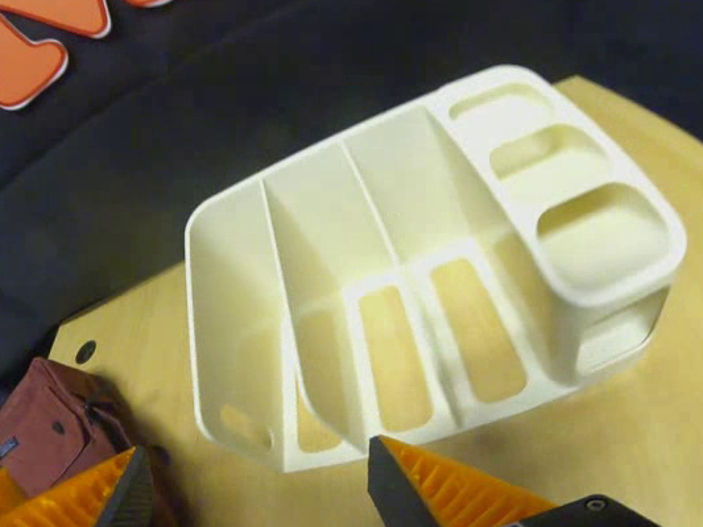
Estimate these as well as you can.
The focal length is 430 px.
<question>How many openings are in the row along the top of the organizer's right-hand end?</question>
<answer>There are three openings in that row.</answer>
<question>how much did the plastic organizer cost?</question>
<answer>Can't tell from the photo.</answer>
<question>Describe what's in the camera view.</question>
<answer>A cream plastic organizer with several compartments sits on a wooden surface in front of a dark backdrop, with a maroon fabric item at the left and orange gripper fingers at the bottom.</answer>
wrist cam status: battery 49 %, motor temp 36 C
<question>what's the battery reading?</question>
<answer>49 %</answer>
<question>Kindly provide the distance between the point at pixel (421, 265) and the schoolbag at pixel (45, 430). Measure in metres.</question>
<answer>The Euclidean distance from the point at pixel (421, 265) to the schoolbag at pixel (45, 430) measures 0.492 m.</answer>
